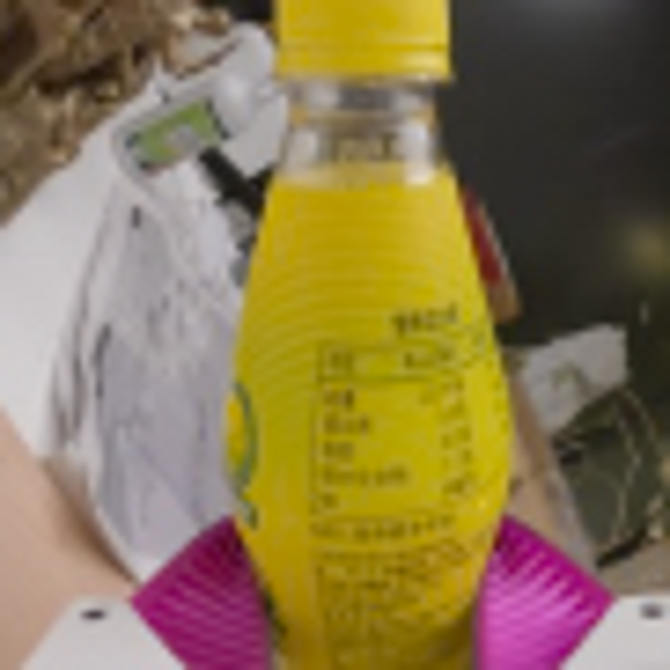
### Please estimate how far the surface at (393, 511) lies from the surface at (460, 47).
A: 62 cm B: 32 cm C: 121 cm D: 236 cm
D

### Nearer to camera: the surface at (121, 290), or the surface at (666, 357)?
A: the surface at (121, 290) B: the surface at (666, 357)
A

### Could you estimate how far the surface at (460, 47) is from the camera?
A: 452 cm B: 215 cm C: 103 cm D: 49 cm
B

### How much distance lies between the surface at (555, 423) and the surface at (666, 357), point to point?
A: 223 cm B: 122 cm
B

